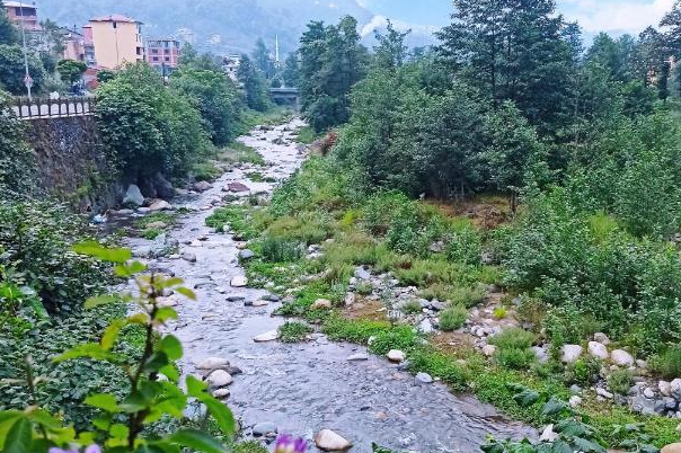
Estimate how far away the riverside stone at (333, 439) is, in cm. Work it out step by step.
Edge pixels: (315, 434), (348, 450)
Physical span ≈ 34.0 cm
Span in pixels = √((348 − 315)² + (450 − 434)²) = 37 px
Focal length ≈ 570 px
Depth = focal length × physical span / span in pixels = 570 × 34.0 / 37 = 523.8 cm
